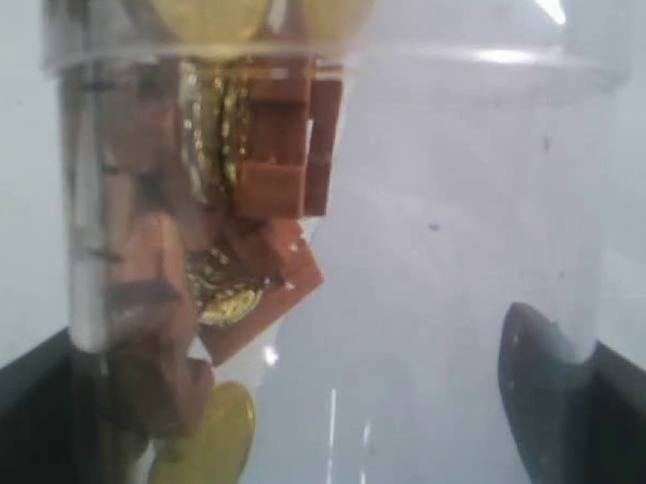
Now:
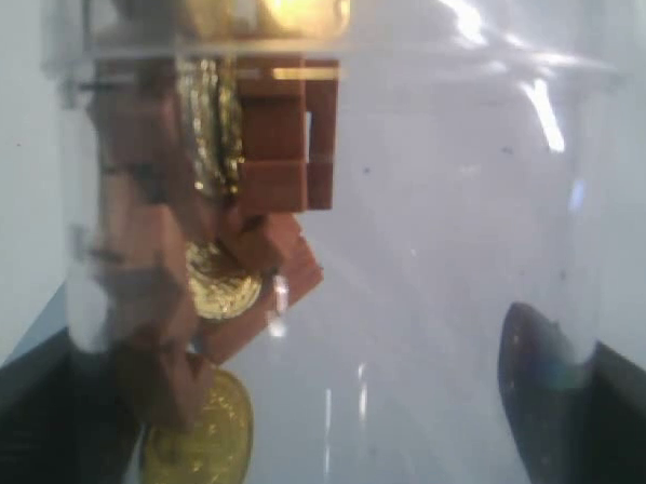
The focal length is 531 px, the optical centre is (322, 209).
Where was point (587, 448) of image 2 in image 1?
on the gripper
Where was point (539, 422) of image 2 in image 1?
on the gripper
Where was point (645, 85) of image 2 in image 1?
out of view
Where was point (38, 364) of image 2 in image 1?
on the gripper
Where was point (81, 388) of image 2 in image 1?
on the gripper
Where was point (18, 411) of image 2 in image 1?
on the gripper
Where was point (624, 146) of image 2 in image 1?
out of view
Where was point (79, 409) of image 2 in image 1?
on the gripper
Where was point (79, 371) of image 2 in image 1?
on the gripper
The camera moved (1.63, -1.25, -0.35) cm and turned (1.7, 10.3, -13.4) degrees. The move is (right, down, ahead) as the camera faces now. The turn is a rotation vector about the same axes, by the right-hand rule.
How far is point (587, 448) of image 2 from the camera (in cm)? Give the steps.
Same point in image 1: it moves with the camera, so can't triangulate
Estimated depth ≈ 8.3 cm
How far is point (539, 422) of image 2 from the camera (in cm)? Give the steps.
Same point in image 1: it moves with the camera, so can't triangulate
Estimated depth ≈ 10.4 cm
